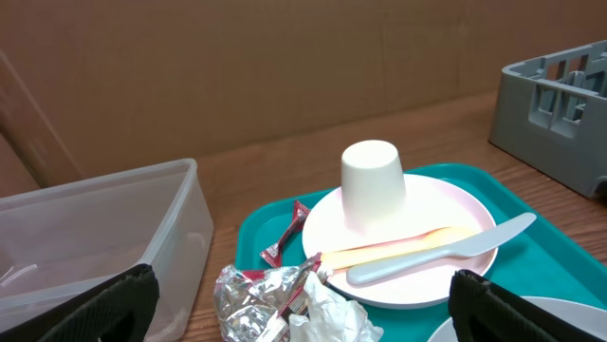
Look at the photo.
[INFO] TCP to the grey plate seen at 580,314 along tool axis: 7.3 cm
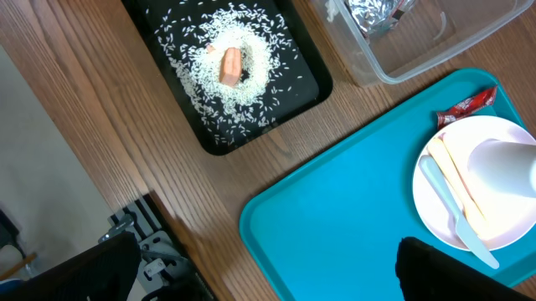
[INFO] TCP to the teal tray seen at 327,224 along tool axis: 23.2 cm
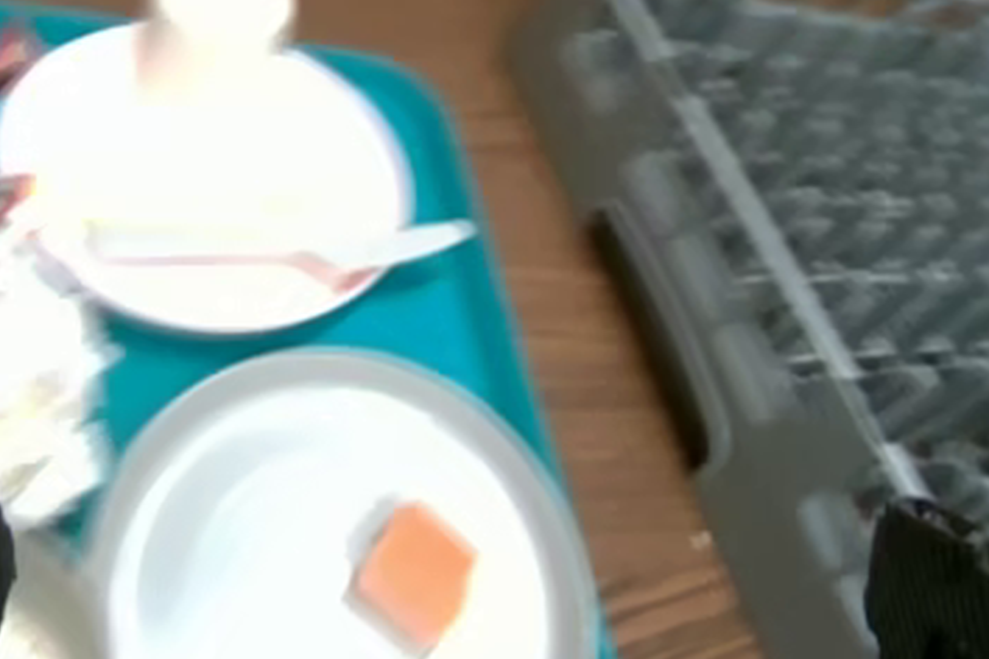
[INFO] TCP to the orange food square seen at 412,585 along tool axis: 15.7 cm
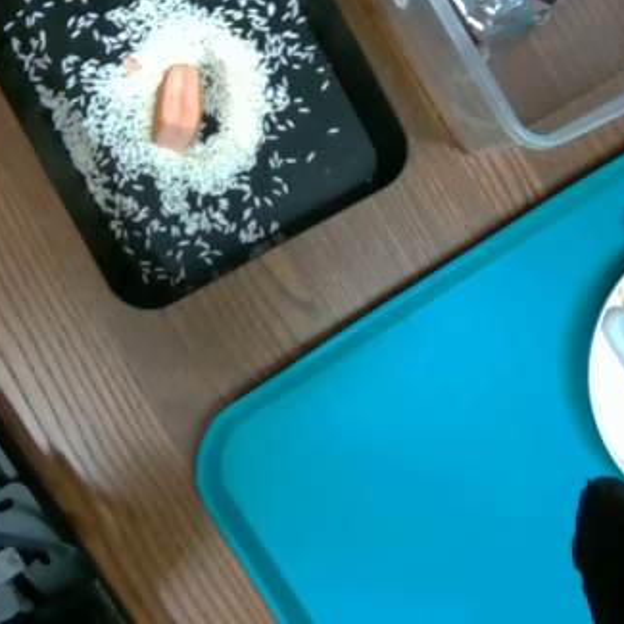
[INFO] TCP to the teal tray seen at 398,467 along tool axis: 22.8 cm
